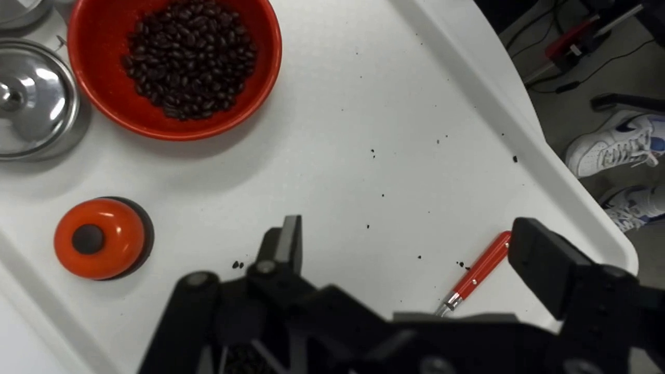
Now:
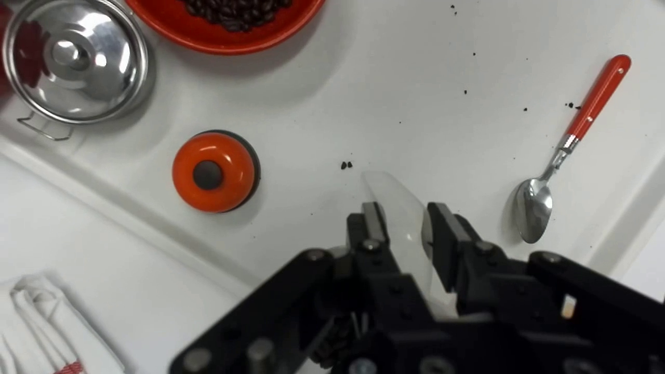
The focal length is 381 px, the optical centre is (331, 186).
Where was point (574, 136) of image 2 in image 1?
[459, 294]
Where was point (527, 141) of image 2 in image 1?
[416, 287]
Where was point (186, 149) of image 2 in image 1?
[79, 208]
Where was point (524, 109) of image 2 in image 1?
[419, 257]
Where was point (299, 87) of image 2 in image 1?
[217, 181]
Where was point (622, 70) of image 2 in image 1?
[507, 245]
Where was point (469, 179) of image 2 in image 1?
hidden
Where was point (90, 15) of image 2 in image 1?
[37, 69]
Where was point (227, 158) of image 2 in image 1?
[117, 227]
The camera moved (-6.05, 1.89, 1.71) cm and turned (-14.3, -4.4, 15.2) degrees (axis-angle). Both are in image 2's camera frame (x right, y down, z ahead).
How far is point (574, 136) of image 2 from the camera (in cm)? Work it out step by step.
In image 1: (459, 294)
Lens distortion: small
Corrected for the turn = (459, 294) rotated by (14.3, 4.4, -15.2) degrees = (500, 158)
Disparity in x = 500 - 574 = -74 px
Pixels from centre = 500 - 331 = 169 px
Depth = (focal length * move right - pixels from centre * move ahead) / disparity = (381 * (-6.05) - 169 * 1.71) / (-74) = (-2305.05 - 288.99) / (-74) = -2594.04 / (-74) = 35.1 cm
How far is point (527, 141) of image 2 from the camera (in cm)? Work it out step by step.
In image 1: (416, 287)
Lens distortion: small
Corrected for the turn = (416, 287) rotated by (14.3, 4.4, -15.2) degrees = (456, 163)
Disparity in x = 456 - 527 = -71 px
Pixels from centre = 456 - 331 = 125 px
Depth = (focal length * move right - pixels from centre * move ahead) / disparity = (381 * (-6.05) - 125 * 1.71) / (-71) = (-2305.05 - 213.75) / (-71) = -2518.8 / (-71) = 35.5 cm
